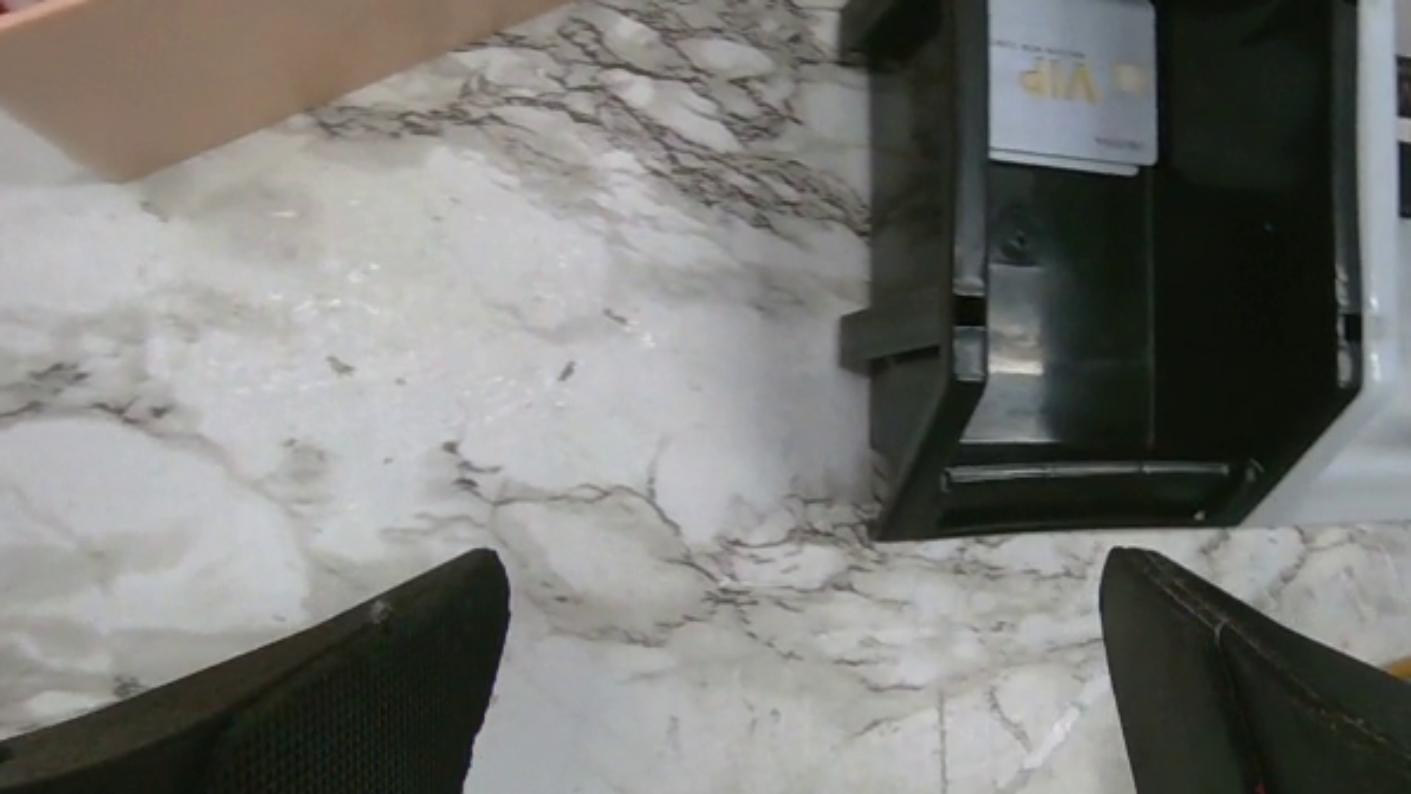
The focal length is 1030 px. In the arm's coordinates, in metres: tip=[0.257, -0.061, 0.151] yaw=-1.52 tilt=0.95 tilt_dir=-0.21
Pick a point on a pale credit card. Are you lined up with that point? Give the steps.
Pale credit card: at (1069, 34)
Going straight down, the gripper lands at: (646, 524)
Error right in the picture ≈ 0.127 m
Error up in the picture ≈ 0.151 m
Picture right, in the arm's axes = (cos(yaw), sin(yaw)) = (cos(-1.52), sin(-1.52)) = (0.051, -0.999)
Picture up, in the arm's axes = (-sin(yaw), cos(yaw)) = (0.999, 0.051)
Move = error right × picture right + error up × picture up = 0.127 × (0.051, -0.999) + 0.151 × (0.999, 0.051) = (0.157, -0.119) m
New position = tip + move = (0.257, -0.061) + (0.157, -0.119) = (0.414, -0.180) m
Length of the move = √(0.157² + (-0.119)²) = 0.197 m
Lined up (within 0.02 m)? 0.197 ≥ 0.02, so no
